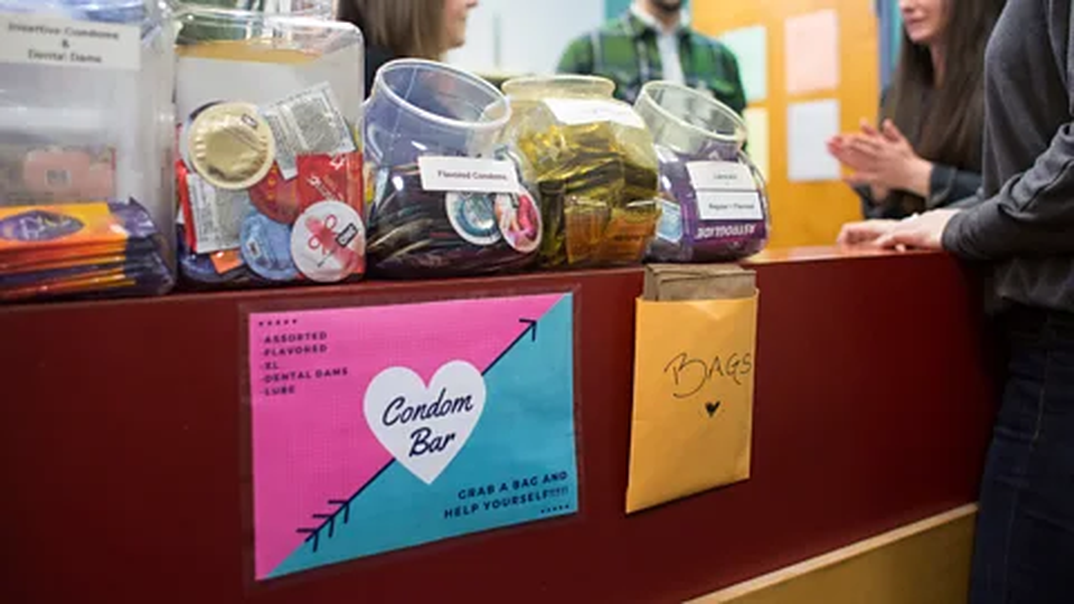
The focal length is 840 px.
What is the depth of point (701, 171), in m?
0.852
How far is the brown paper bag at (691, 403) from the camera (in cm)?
80.6
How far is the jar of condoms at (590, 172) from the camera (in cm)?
76.7
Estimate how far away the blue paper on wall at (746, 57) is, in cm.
298.0
